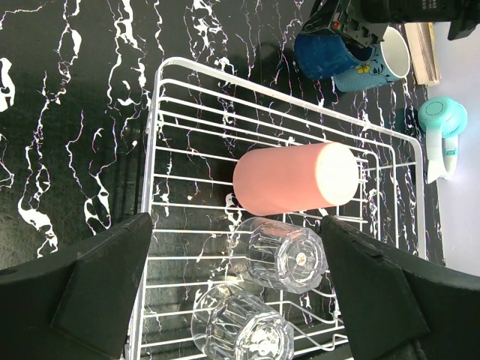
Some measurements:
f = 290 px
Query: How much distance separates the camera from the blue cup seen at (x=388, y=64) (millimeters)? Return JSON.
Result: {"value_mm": 480}
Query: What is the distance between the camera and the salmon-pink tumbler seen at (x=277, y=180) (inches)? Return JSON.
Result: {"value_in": 11.9}
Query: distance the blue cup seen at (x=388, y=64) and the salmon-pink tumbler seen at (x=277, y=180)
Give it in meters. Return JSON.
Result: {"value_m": 0.334}
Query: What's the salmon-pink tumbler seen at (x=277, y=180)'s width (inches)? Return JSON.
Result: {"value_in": 2.7}
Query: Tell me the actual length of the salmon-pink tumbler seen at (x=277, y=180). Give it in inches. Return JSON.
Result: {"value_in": 5.8}
